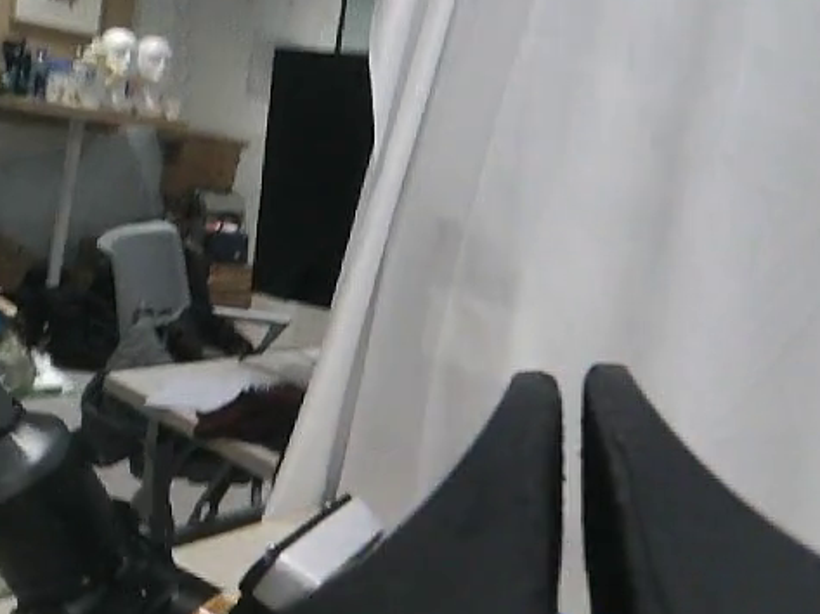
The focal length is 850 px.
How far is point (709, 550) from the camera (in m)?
0.070
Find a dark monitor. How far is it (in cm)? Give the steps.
Location: (321, 99)
Edge pixels: (303, 302), (328, 52)
Size in the image = √((328 - 303)² + (302 - 52)²) = 251 px
Actual size ≈ 56.6 cm
Depth = focal length · actual size / size in the image = 850 · 56.6 / 251 = 191.7 cm
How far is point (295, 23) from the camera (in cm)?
439.5
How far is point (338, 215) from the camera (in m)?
1.875
